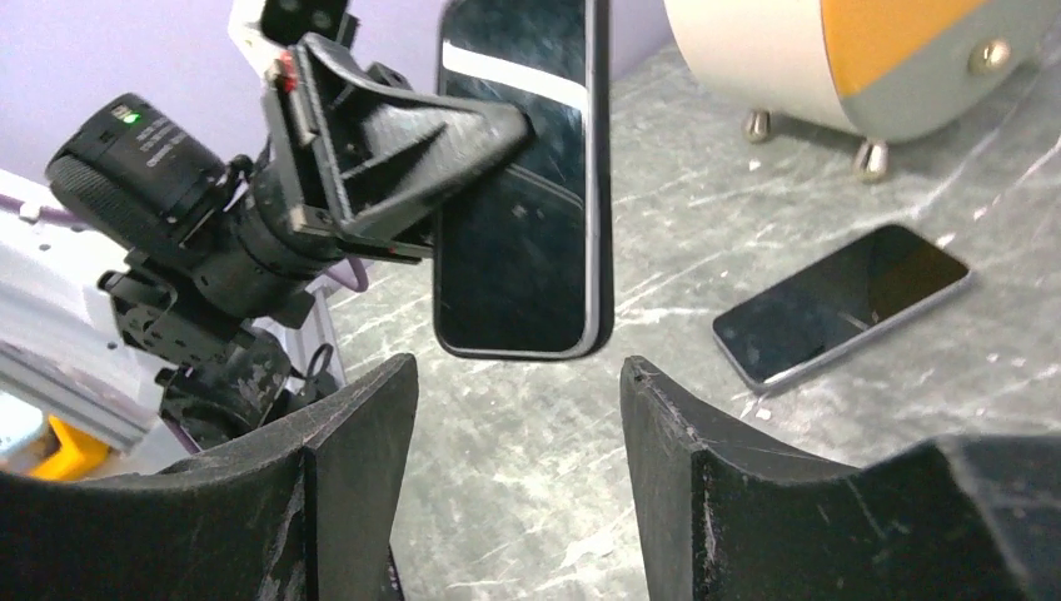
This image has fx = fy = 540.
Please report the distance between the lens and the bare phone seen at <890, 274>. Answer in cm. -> 34.5 cm
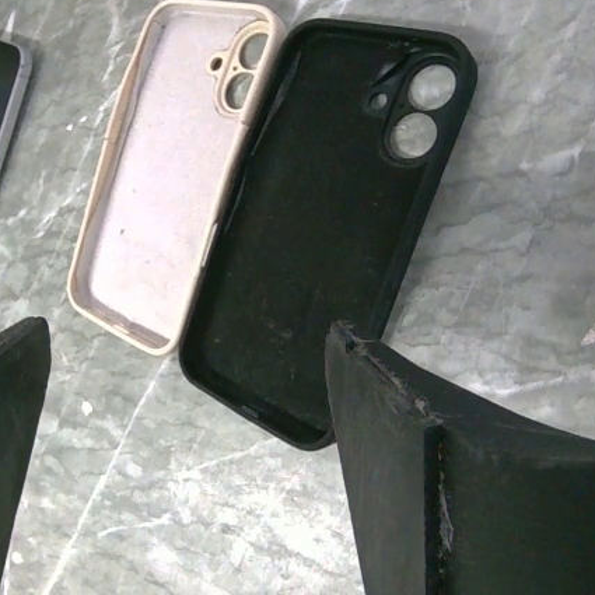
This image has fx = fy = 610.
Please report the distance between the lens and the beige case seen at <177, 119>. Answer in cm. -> 27.3 cm
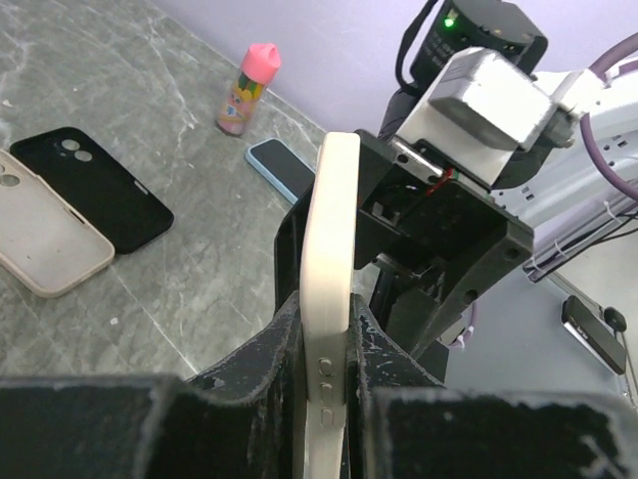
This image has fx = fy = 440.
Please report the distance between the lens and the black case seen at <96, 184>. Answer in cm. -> 44.4 cm
